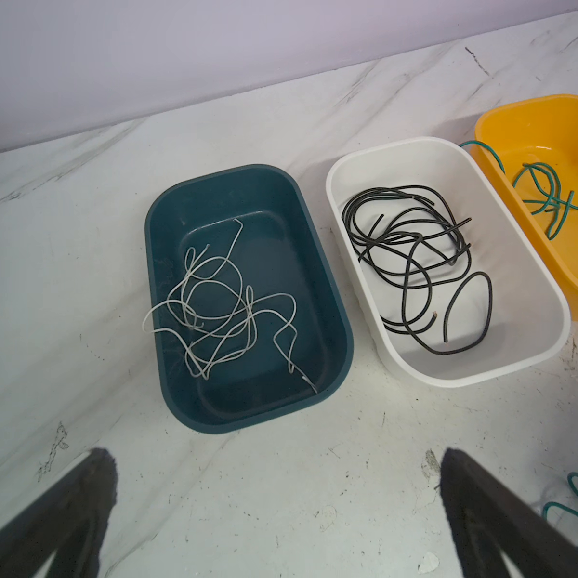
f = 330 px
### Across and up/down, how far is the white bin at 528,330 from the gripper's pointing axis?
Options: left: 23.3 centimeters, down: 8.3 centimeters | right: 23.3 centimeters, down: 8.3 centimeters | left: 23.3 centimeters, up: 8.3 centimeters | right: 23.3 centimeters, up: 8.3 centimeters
right: 23.3 centimeters, down: 8.3 centimeters

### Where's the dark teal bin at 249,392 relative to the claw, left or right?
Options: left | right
left

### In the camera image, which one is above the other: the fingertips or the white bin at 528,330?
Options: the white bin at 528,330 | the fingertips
the white bin at 528,330

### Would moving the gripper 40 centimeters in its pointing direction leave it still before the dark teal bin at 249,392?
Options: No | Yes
No

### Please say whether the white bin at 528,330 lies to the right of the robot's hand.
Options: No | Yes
Yes

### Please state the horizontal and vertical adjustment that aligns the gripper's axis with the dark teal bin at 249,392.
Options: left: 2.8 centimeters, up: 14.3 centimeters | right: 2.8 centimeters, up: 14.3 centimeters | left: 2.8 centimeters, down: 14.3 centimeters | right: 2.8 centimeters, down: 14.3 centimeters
left: 2.8 centimeters, down: 14.3 centimeters

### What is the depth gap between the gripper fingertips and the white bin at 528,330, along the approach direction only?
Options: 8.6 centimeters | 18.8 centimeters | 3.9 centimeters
18.8 centimeters

